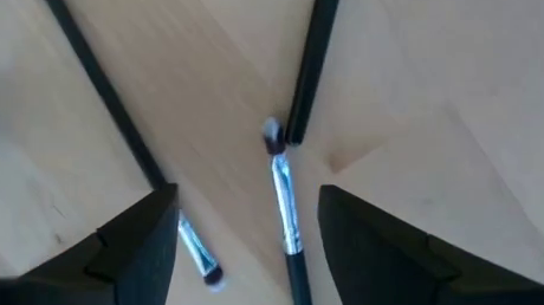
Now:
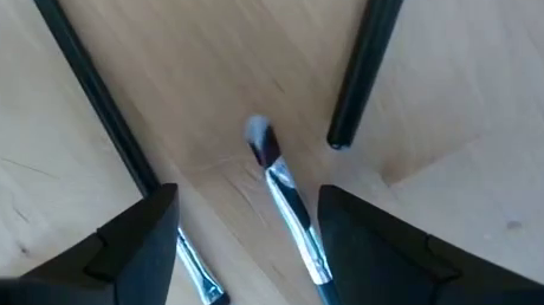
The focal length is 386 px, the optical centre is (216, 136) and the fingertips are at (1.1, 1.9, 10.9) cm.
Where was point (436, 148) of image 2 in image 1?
[366, 142]
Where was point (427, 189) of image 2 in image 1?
[363, 174]
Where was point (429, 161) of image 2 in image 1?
[363, 154]
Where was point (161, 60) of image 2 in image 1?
[158, 81]
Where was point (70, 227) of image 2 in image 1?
[96, 219]
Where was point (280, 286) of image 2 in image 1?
[261, 260]
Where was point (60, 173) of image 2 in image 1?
[89, 176]
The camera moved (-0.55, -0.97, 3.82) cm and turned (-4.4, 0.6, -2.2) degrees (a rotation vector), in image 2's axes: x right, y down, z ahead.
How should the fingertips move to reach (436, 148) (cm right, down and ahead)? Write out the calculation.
In image 1: (366, 142)
Lens distortion: small
Corrected for the turn = (366, 142) rotated by (4.4, -0.6, 2.2) degrees = (362, 118)
Disparity in x = 362 − 436 = -74 px
Pixels from centre = 362 − 216 = 146 px
Depth = (focal length × move right − pixels from centre × move ahead) ÷ disparity = (386 × (-0.55) − 146 × 3.82) ÷ (-74) = (-212.3 − 557.72) ÷ (-74) = -770.02 ÷ (-74) = 10.4 cm
Right of the camera = (x − centre x) × depth ÷ focal length = (436 − 216) × 10.4 ÷ 386 = 5.9 cm
Down from the camera = (y − centre y) × depth ÷ focal length = (148 − 136) × 10.4 ÷ 386 = 0.3 cm
From the fingertips = (right, down, depth) − fingertips = (5.9, 0.3, 10.4) − (1.1, 1.9, 10.9) = (4.8, -1.6, -0.5) cm
Between the fingers? maybe
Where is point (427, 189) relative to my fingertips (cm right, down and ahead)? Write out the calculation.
In image 1: (363, 174)
Lens distortion: small
Corrected for the turn = (363, 174) rotated by (4.4, -0.6, 2.2) degrees = (357, 150)
Disparity in x = 357 − 427 = -70 px
Pixels from centre = 357 − 216 = 141 px
Depth = (focal length × move right − pixels from centre × move ahead) ÷ disparity = (386 × (-0.55) − 141 × 3.82) ÷ (-70) = (-212.3 − 538.62) ÷ (-70) = -750.92 ÷ (-70) = 10.7 cm
Right of the camera = (x − centre x) × depth ÷ focal length = (427 − 216) × 10.7 ÷ 386 = 5.8 cm
Down from the camera = (y − centre y) × depth ÷ focal length = (189 − 136) × 10.7 ÷ 386 = 1.5 cm
From the fingertips = (right, down, depth) − fingertips = (5.8, 1.5, 10.7) − (1.1, 1.9, 10.9) = (4.7, -0.4, -0.2) cm
Between the fingers? maybe
